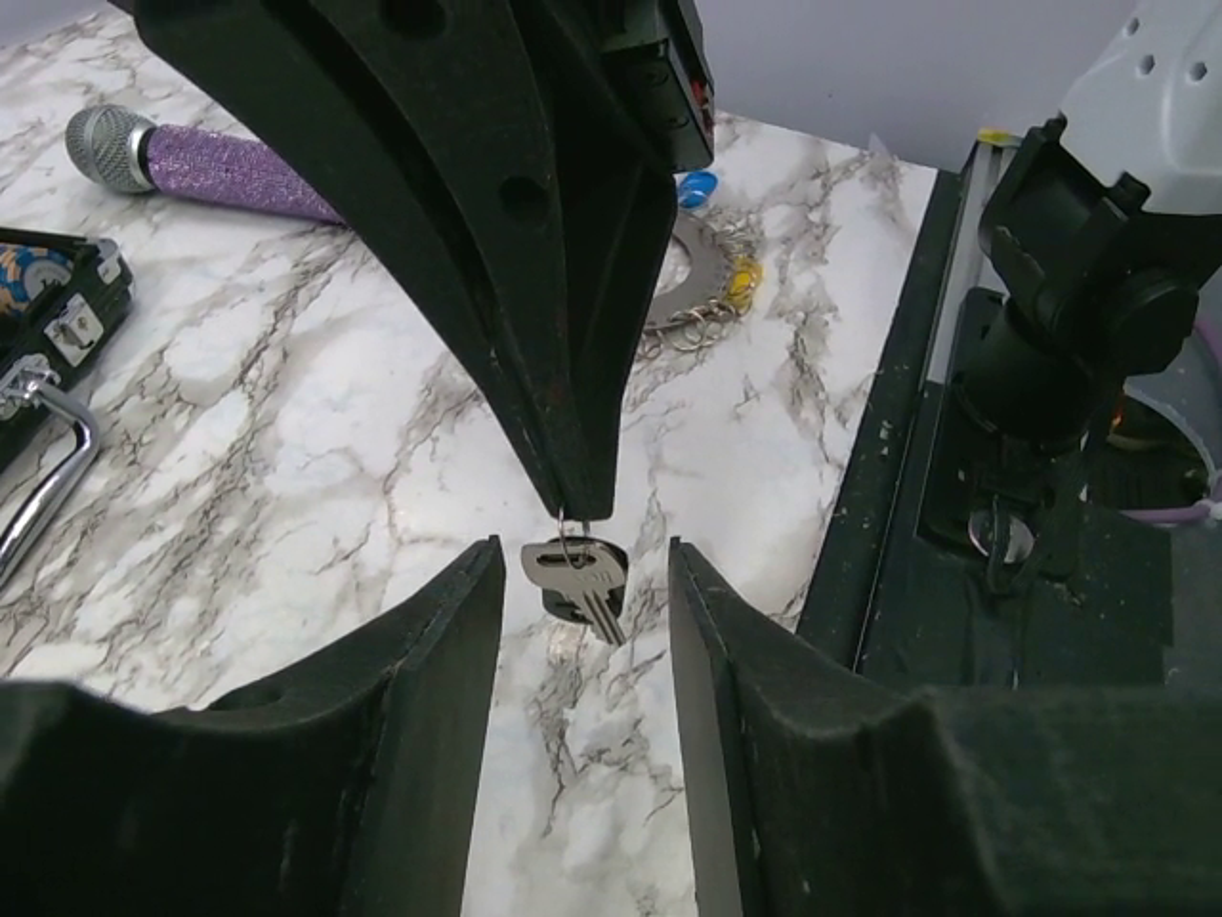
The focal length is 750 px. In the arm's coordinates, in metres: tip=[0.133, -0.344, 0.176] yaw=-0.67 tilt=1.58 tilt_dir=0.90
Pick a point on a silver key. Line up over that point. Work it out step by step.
Silver key: at (579, 568)
Spot straight below the gripper: (572, 805)
Gap right in the image ≈ -0.001 m
Gap up in the image ≈ 0.014 m
Image right, in the arm's axes = (cos(yaw), sin(yaw)) = (cos(-0.67), sin(-0.67)) = (0.784, -0.621)
Image up, in the arm's axes = (-sin(yaw), cos(yaw)) = (0.621, 0.784)
Move = gap right * image right + gap up * image up = -0.001 * (0.784, -0.621) + 0.014 * (0.621, 0.784) = (0.008, 0.012) m
Target = tip + move = (0.133, -0.344) + (0.008, 0.012) = (0.141, -0.332) m
Distance to move = sqrt(0.008^2 + 0.012^2) = 0.014 m
Lined up to begin with (within 0.02 m)? 0.014 < 0.02, so yes
